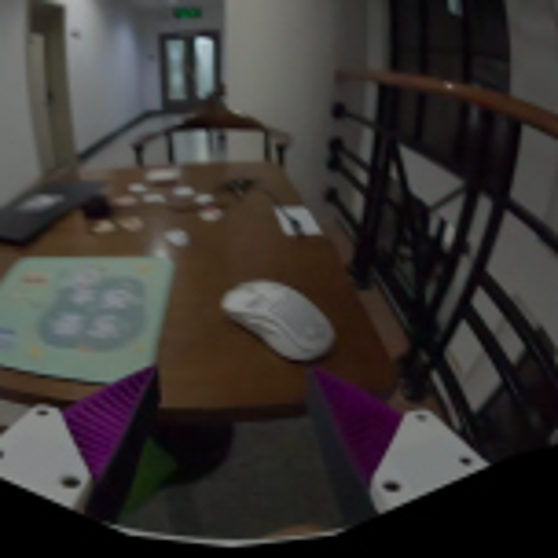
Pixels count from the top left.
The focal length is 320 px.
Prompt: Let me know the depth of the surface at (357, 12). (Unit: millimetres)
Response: 1174mm.

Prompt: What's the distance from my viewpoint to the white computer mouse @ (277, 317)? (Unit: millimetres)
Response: 267mm.

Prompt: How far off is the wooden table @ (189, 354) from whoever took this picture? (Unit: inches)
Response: 9.6in.

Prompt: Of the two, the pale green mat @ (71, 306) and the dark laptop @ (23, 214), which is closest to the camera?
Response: The pale green mat.

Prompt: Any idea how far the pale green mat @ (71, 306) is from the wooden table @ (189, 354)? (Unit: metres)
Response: 0.136m.

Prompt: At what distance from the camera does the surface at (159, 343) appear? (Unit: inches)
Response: 9.8in.

